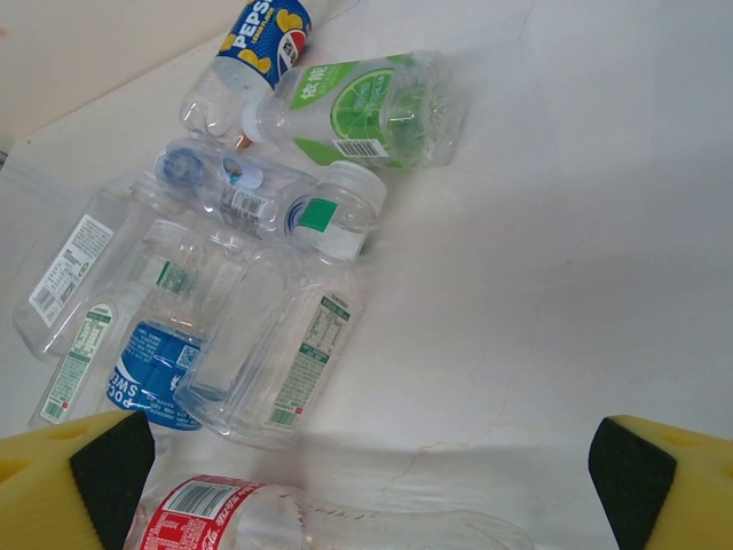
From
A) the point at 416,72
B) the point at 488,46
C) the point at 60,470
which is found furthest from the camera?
the point at 488,46

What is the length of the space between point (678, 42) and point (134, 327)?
35.7 cm

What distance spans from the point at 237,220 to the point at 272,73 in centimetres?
15.4

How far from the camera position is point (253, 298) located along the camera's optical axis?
9.43 inches

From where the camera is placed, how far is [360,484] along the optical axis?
0.746ft

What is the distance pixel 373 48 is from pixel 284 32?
7.5 centimetres

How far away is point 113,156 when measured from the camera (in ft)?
1.695

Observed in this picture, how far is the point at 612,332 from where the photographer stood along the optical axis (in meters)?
0.201

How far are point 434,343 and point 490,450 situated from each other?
0.060 m

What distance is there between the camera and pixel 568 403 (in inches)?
7.78

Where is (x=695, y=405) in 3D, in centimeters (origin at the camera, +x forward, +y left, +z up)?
(17.6, -13.1, -5.1)

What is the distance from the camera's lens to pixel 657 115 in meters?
0.231

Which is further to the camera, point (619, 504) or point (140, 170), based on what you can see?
point (140, 170)

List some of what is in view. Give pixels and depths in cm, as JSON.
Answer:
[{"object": "red-labelled bottle", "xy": [212, 510], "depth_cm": 19.7}]

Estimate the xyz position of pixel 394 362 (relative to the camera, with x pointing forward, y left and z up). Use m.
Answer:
(0.246, -0.017, -0.048)

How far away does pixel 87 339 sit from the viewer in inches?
11.48

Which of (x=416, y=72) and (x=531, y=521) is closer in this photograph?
(x=531, y=521)

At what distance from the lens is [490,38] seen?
308 millimetres
